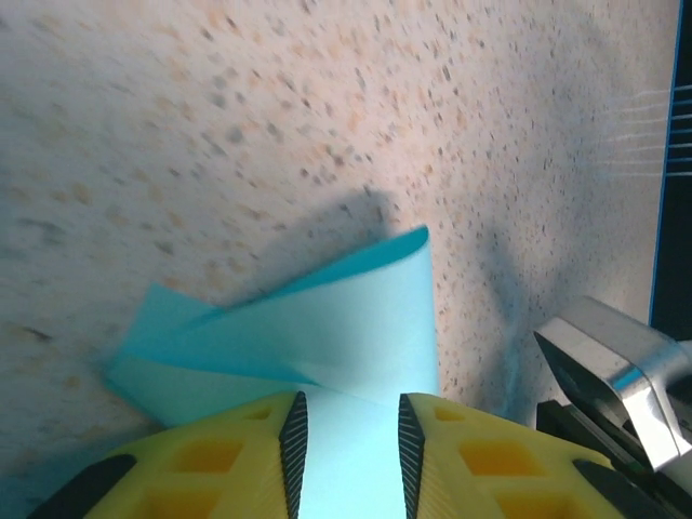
Q: please estimate depth for the spot at (579, 223)
A: Maybe 26.0 cm.
Q: Which is nearer to us in this shot, the spot at (589, 77) or the spot at (372, 421)?
A: Should be the spot at (372, 421).
Q: The spot at (266, 359) is it farther from camera than the spot at (573, 216)?
A: No
